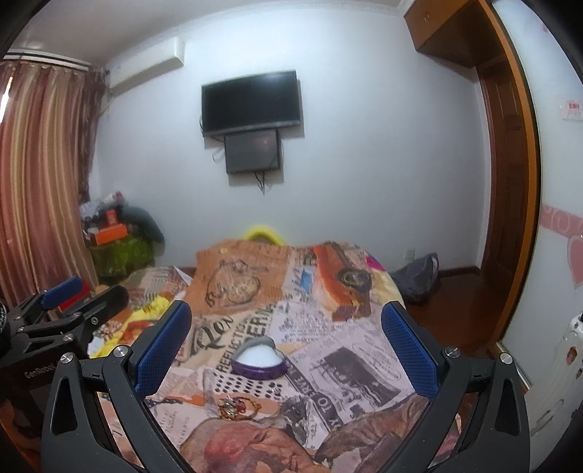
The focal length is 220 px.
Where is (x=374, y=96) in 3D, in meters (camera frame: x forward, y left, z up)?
(1.327, -0.677, 1.073)

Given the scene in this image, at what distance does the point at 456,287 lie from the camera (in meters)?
1.520

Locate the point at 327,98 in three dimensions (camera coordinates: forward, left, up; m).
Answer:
(1.372, -0.317, 1.031)

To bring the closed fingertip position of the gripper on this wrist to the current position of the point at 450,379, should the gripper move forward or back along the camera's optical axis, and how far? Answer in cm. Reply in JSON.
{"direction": "back", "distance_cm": 7.8}

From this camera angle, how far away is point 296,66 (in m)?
1.313

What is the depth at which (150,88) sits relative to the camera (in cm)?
141.1

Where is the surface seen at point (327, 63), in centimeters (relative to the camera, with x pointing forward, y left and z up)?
(128.2, -33.0, 133.6)

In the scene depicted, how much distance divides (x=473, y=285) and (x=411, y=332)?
2.212m

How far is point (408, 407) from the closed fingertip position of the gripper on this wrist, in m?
0.304

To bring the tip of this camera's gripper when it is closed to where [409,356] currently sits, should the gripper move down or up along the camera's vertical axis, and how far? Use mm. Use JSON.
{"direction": "down", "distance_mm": 17}

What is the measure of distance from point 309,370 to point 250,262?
0.585m

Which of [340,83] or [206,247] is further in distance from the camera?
[206,247]

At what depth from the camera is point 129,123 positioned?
151.0 centimetres

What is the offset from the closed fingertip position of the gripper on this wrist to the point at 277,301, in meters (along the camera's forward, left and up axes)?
(0.533, 0.020, -0.147)

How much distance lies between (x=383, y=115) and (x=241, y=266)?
57.10 inches

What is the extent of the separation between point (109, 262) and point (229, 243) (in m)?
1.206

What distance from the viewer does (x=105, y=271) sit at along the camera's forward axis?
1418 millimetres

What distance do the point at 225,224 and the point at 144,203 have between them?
808 mm

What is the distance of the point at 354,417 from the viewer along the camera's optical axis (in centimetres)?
24.1

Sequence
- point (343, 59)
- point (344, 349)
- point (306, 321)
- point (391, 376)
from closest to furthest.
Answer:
point (391, 376), point (344, 349), point (306, 321), point (343, 59)

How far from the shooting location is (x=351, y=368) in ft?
1.148

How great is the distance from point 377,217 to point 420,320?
2.717 feet

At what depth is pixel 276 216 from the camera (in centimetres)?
166.1

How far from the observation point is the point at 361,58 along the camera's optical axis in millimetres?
1236

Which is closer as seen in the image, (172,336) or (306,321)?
(172,336)

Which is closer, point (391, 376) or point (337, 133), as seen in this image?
point (391, 376)

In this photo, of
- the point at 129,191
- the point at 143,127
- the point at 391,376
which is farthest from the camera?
the point at 129,191
